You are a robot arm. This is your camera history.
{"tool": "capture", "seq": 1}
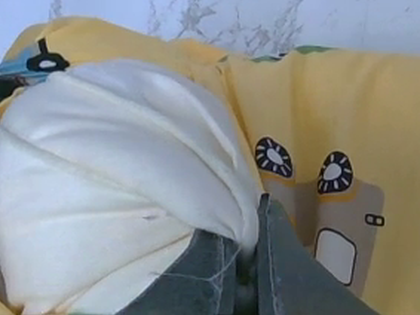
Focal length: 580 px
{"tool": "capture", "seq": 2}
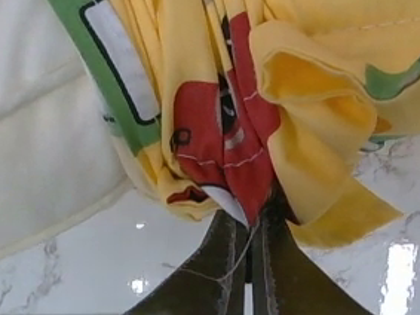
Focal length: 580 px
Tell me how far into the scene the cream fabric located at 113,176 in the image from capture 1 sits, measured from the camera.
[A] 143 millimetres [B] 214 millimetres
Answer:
A
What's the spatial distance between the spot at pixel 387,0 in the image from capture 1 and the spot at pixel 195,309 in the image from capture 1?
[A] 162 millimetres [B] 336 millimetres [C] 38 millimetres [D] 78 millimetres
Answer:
B
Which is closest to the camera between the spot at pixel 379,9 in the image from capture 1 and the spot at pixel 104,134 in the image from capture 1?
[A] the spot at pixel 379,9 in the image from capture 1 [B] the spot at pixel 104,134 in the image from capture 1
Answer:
B
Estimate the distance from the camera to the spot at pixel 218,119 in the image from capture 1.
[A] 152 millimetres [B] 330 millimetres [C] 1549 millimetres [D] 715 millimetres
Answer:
A
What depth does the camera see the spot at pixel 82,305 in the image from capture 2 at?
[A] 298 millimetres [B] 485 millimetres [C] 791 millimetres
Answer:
A
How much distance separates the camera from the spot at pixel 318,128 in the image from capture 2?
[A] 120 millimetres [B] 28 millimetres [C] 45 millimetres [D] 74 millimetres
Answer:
A
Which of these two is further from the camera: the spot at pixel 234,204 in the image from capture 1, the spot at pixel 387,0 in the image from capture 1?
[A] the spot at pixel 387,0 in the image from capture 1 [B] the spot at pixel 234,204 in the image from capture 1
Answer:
A
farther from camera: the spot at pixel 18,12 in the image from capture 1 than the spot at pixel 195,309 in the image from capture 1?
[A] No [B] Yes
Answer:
B
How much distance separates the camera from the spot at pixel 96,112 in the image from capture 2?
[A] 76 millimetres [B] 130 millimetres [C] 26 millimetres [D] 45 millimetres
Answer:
B
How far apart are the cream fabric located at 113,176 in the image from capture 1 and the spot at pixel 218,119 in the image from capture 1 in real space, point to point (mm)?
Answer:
31 millimetres.
